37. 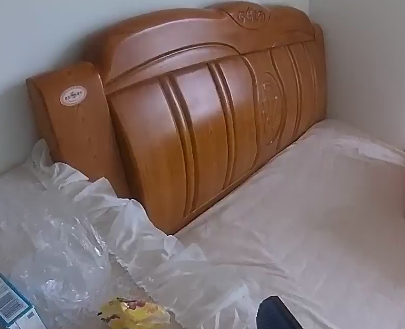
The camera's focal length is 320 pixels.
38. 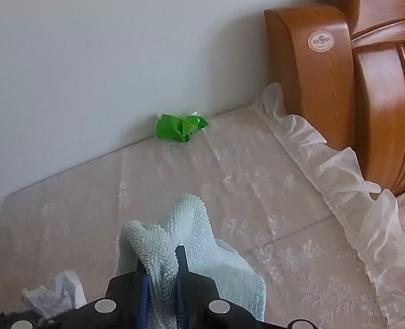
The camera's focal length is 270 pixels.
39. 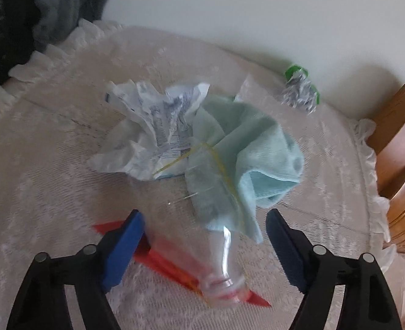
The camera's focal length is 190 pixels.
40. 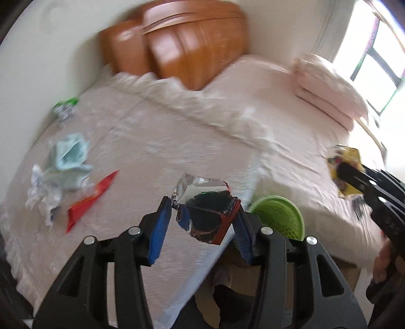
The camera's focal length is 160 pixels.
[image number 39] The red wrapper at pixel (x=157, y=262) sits 11.2 centimeters from the camera.
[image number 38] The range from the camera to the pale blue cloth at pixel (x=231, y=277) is 13.1 centimeters.
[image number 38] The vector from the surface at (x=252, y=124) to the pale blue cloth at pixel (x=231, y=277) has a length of 38.1 centimeters.
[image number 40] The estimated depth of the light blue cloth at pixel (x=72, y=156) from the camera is 23.1 centimeters.
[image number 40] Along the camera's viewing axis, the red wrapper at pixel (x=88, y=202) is 20.6 centimeters out.
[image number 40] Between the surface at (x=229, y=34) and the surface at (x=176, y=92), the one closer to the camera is the surface at (x=176, y=92).
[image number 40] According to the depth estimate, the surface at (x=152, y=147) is 27.9 centimeters from the camera.
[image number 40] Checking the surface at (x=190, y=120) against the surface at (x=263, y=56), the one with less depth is the surface at (x=190, y=120).
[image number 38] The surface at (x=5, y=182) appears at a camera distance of 47.0 centimeters.
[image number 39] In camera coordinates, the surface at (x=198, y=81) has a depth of 25.3 centimeters.
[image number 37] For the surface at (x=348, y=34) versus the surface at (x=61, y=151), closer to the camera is the surface at (x=61, y=151).
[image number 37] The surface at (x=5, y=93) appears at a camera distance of 54.8 centimeters.
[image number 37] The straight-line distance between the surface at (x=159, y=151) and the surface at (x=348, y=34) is 132.5 centimeters.
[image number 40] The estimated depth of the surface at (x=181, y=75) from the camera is 62.3 centimeters.
